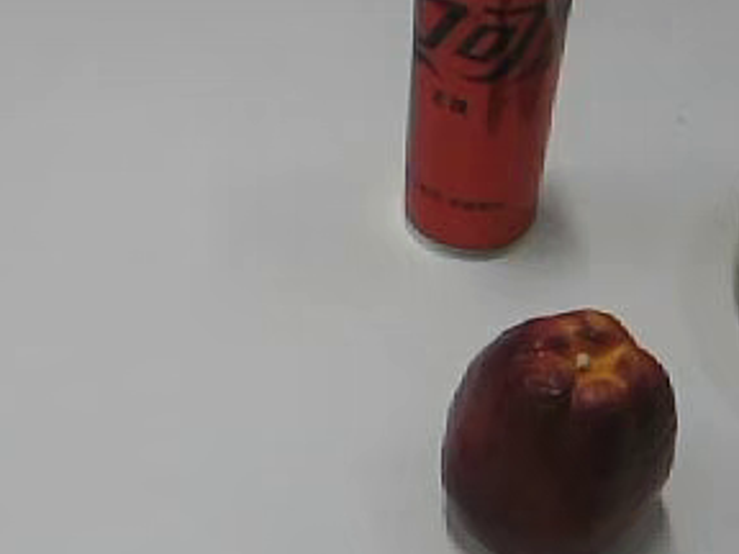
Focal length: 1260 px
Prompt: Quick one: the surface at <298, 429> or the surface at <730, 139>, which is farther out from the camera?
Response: the surface at <730, 139>

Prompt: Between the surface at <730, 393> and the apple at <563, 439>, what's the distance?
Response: 0.116 m

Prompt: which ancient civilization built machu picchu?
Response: the inca built machu picchu.

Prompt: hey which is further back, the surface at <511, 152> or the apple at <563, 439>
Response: the surface at <511, 152>

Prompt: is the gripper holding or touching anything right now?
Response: no, nothing in view is being held or touched by a gripper.

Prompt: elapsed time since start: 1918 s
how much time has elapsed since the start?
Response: 1918 seconds

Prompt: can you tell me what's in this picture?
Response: a dark red fruit and a red can with black lettering sit on a white surface.

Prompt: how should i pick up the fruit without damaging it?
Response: grip it gently around the sides

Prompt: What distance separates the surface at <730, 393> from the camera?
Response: 0.426 m

